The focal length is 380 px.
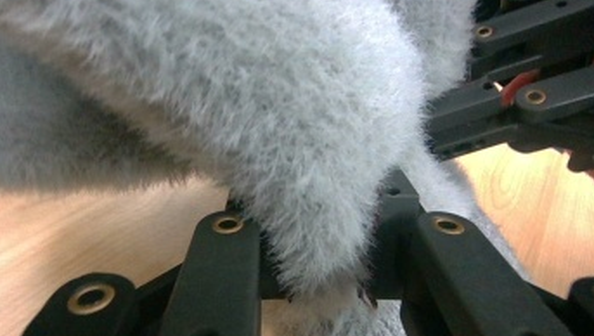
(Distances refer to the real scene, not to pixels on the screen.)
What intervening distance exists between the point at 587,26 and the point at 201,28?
128 millimetres

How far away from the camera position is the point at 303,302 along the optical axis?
0.085 m

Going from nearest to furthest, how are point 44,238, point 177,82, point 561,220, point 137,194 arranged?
point 177,82
point 44,238
point 137,194
point 561,220

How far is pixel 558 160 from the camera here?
1.262 feet

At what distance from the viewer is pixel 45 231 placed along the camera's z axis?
0.186 m

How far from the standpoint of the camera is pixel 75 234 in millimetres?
191

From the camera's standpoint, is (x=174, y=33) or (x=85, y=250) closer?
(x=174, y=33)

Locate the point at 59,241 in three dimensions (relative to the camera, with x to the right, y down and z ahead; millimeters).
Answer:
(-121, 38, 186)

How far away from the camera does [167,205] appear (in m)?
0.216

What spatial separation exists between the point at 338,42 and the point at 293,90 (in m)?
0.015

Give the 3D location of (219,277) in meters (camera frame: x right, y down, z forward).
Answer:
(-0.013, 0.018, 0.061)

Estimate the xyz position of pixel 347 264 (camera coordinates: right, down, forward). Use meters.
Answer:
(0.011, 0.021, 0.083)

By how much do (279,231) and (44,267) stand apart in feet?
0.526

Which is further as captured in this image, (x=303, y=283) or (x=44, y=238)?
(x=44, y=238)

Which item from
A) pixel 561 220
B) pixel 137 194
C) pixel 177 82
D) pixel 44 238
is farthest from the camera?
pixel 561 220

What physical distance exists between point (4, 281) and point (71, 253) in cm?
2.9

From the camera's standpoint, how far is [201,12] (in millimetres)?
81

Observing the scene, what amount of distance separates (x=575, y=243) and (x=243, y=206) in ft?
1.183

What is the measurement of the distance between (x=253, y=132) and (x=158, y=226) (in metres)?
0.158

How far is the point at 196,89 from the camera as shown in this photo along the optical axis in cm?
7.0

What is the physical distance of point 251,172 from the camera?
7.5 cm

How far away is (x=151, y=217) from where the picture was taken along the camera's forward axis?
21.0 cm

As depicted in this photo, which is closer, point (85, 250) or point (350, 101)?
point (350, 101)
